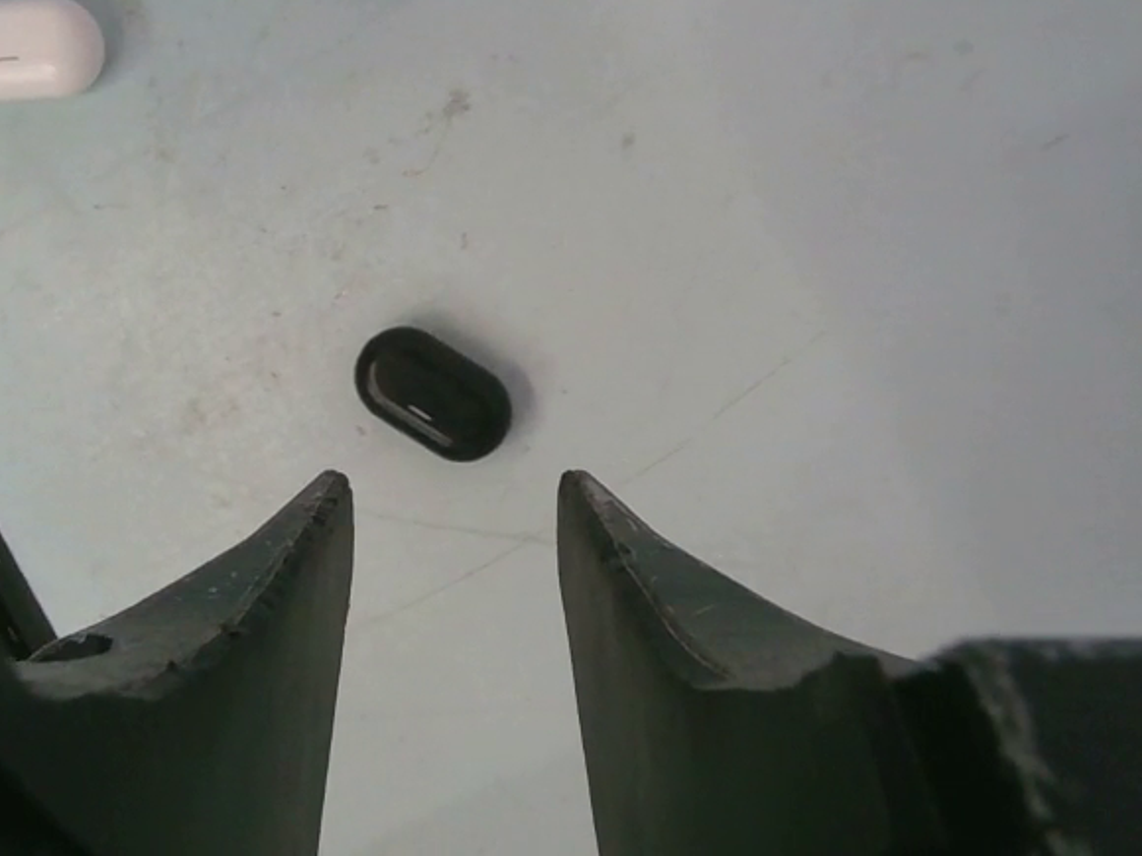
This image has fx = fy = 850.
Input: For someone facing the lens head-on, which arm, left or right, would have to reach across their body to touch the closed white case at pixel x=22, y=46?
Output: left
Input: Would a gripper nudging the closed white case at pixel x=22, y=46 straight to the image's closest side edge push it left or right?
Output: left
